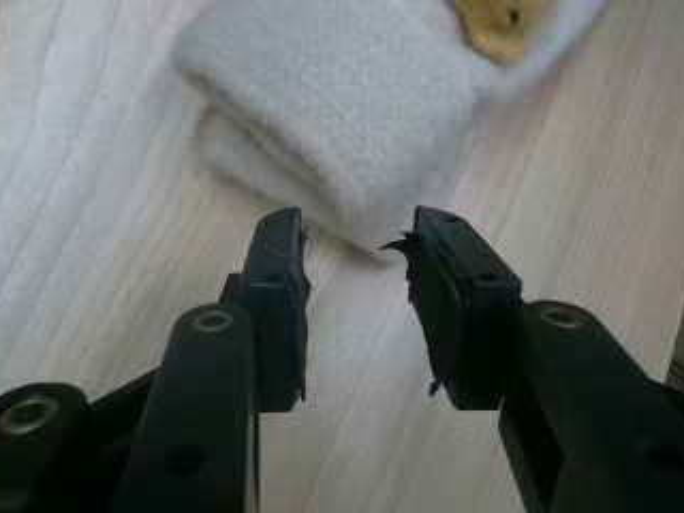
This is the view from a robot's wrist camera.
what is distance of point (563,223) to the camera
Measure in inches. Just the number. 6.9
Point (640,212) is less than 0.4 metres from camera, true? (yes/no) yes
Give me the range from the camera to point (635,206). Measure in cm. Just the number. 18.6
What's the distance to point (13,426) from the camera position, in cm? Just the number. 5.5
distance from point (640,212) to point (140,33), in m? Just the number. 0.195
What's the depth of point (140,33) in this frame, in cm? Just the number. 14.7
